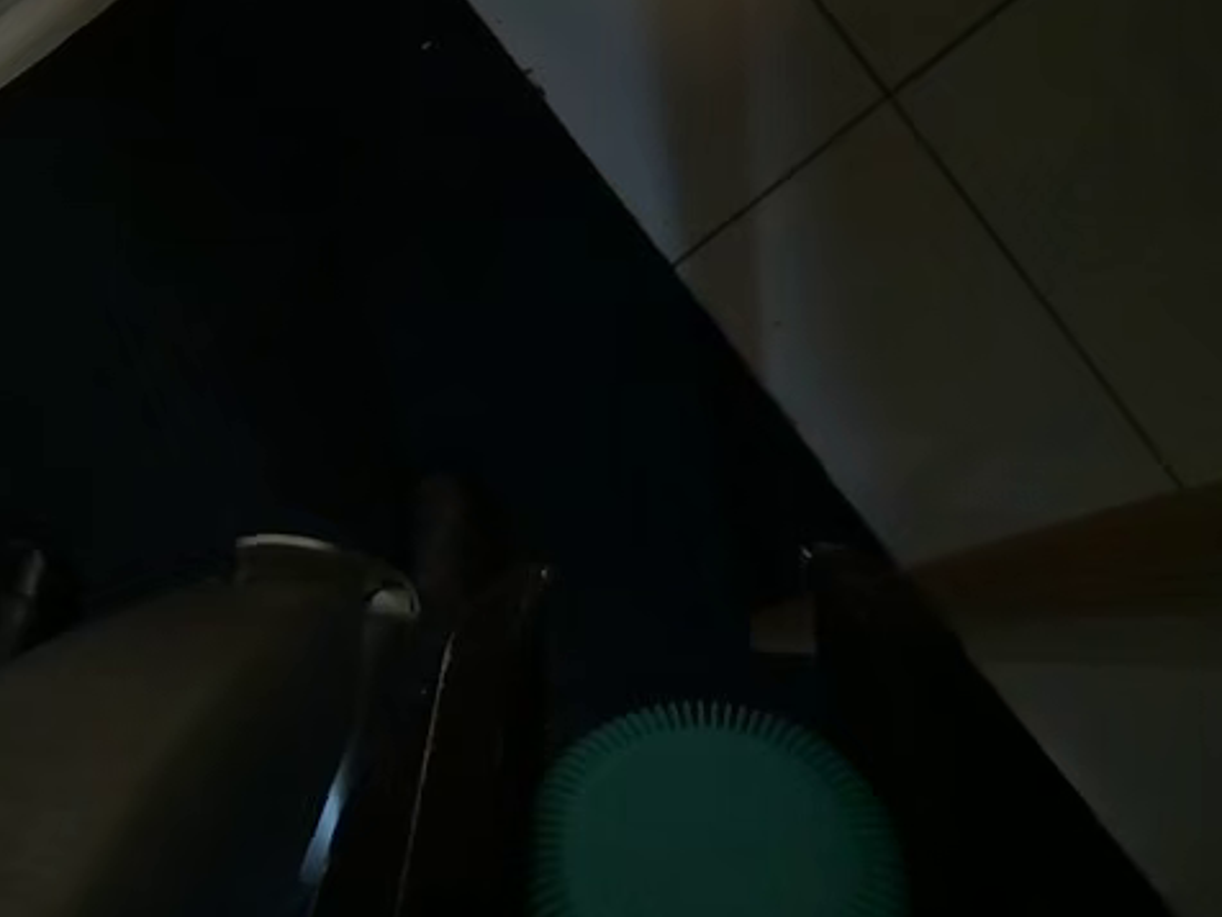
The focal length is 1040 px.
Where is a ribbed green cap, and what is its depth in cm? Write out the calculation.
Pixel: (714, 874)
Opposite edges: (532, 872), (904, 872)
Span in the image = 904 - 532 = 372 px
True span ≈ 2.6 cm
Depth = focal length × true span / span in the image = 1040 × 2.6 / 372 = 7.3 cm
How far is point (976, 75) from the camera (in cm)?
65.1
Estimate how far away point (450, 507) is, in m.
0.61
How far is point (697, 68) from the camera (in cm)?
63.6
